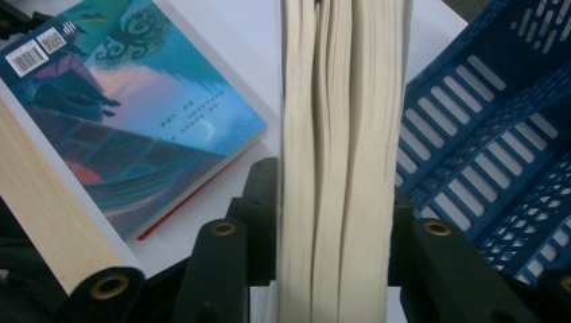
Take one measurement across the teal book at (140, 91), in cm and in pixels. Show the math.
Real size ≈ 16.4 cm
Endpoints: (60, 153), (195, 49)
Apparent size = √((195 - 60)² + (153 - 49)²) = 170 px
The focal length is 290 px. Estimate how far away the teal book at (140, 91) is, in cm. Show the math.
Distance = focal length × real size / apparent size = 290 × 16.4 / 170 = 28.0 cm
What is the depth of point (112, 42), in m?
0.302
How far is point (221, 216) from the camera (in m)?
0.307
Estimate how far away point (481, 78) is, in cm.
35.9
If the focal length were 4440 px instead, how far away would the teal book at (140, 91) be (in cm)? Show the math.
Distance = focal length × real size / apparent size = 4440 × 16.4 / 170 = 428.3 cm
